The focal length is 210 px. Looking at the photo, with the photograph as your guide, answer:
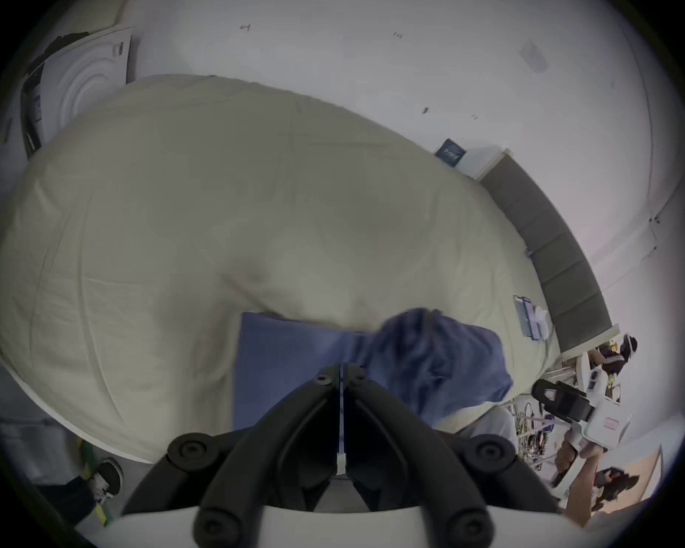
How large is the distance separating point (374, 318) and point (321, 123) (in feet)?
1.893

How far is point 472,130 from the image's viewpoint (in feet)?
2.855

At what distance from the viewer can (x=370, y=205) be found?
388mm

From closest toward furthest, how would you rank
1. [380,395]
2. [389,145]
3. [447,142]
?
[380,395]
[389,145]
[447,142]

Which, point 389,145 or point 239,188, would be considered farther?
point 389,145

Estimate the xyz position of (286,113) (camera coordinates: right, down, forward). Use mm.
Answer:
(-162, -465, 482)

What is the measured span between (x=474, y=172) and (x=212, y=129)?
1435 mm

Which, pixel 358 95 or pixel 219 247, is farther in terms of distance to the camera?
pixel 358 95

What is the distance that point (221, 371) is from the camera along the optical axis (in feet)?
0.546

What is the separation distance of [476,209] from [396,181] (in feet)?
1.496

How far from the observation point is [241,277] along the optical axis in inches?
8.73

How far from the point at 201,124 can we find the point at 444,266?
24.38 inches

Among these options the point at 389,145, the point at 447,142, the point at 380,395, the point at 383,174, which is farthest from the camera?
the point at 447,142

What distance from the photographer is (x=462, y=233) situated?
20.64 inches

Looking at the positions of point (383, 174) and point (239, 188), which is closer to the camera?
point (239, 188)

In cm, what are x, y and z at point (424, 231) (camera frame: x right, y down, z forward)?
(17.7, -9.2, 42.8)

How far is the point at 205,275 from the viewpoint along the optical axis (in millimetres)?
203

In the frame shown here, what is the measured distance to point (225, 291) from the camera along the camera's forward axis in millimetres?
207

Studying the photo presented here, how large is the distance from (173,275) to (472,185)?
126.9 cm

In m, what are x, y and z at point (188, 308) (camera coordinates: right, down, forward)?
(-0.160, 0.036, 0.179)

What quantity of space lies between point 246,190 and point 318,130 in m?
0.343

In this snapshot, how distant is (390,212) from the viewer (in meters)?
0.405

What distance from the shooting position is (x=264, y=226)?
26.7 centimetres
